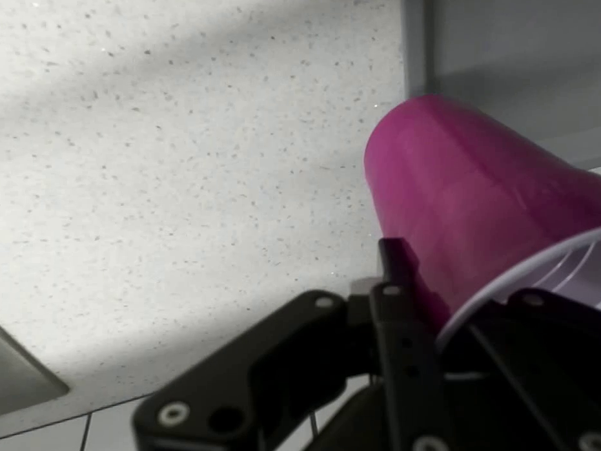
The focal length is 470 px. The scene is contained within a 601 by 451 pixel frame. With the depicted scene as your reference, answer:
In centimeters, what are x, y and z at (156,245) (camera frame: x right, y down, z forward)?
(-9.6, 1.4, 31.9)

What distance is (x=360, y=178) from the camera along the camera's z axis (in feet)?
0.997

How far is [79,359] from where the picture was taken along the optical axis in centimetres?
38.7

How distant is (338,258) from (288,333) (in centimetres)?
24.2

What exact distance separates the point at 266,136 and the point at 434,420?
221mm

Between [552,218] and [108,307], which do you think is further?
[108,307]

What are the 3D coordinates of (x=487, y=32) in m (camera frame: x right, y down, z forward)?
(0.100, -0.103, 0.249)

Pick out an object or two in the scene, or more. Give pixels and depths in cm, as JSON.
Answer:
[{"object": "purple cup", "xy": [477, 179], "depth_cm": 13.8}]

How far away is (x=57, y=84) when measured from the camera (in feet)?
0.796

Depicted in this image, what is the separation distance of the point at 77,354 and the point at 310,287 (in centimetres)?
19.5

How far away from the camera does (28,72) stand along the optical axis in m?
0.237

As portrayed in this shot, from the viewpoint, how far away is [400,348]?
0.094 m

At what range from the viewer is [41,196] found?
0.284 meters

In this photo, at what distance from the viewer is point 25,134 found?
25.8 cm

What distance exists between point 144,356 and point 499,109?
327 millimetres

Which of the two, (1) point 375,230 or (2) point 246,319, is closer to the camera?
(1) point 375,230

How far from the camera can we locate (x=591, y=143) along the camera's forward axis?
30.1 cm

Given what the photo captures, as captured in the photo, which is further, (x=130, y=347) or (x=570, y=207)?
(x=130, y=347)
